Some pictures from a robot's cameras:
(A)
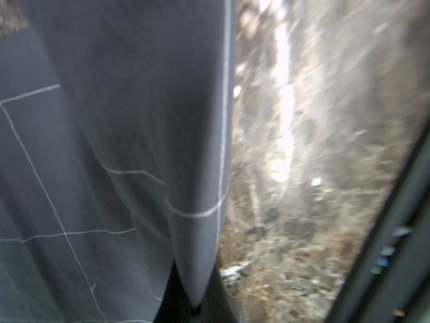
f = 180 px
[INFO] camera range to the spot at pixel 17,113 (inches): 3.7
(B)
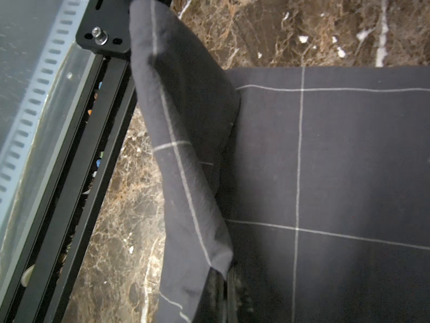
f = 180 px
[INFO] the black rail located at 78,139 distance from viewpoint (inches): 7.5
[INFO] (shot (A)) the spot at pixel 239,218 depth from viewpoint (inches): 5.0
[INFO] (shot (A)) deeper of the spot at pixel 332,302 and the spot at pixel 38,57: spot at pixel 332,302
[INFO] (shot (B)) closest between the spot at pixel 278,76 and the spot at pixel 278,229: spot at pixel 278,229
